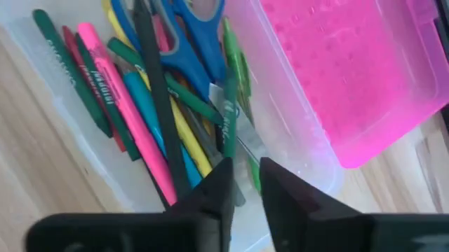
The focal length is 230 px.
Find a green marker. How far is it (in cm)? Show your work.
Position in the image: (117, 120)
Endpoints: (76, 36), (137, 158)
Size in the image = sqrt((137 - 76)^2 + (158 - 36)^2) = 136 px
Real size ≈ 8.3 cm
Distance = focal length * real size / size in the image = 230 * 8.3 / 136 = 14.0 cm
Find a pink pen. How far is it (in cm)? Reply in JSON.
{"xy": [151, 155], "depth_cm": 14.2}
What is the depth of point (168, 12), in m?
0.138
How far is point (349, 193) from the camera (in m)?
0.212
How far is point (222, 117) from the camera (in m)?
0.154
